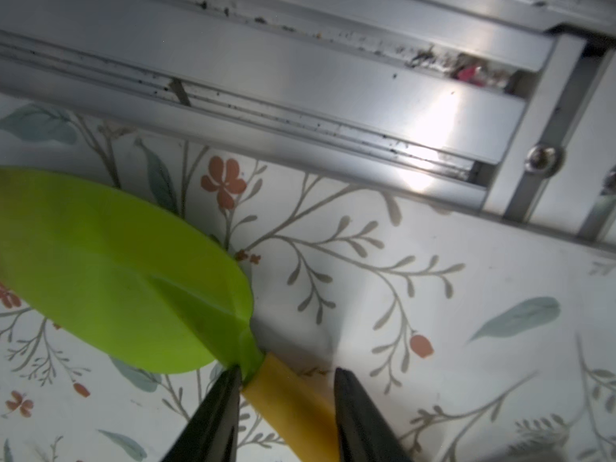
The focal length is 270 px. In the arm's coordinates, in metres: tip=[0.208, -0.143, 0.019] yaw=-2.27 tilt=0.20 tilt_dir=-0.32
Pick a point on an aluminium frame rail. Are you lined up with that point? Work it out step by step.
Aluminium frame rail: at (291, 94)
Going straight down, the gripper lands at: (294, 357)
Error right in the image ~ -0.002 m
Error up in the image ~ 0.092 m
Image right, in the arm's axes = (cos(yaw), sin(yaw)) = (cos(-2.27), sin(-2.27)) = (-0.644, -0.765)
Image up, in the arm's axes = (-sin(yaw), cos(yaw)) = (0.765, -0.644)
Move = error right * image right + error up * image up = -0.002 * (-0.644, -0.765) + 0.092 * (0.765, -0.644) = (0.072, -0.058) m
New position = tip + move = (0.208, -0.143) + (0.072, -0.058) = (0.280, -0.201) m
Length of the move = sqrt(0.072**2 + (-0.058)**2) = 0.092 m
Lined up (within 0.02 m)? 0.092 >= 0.02, so no
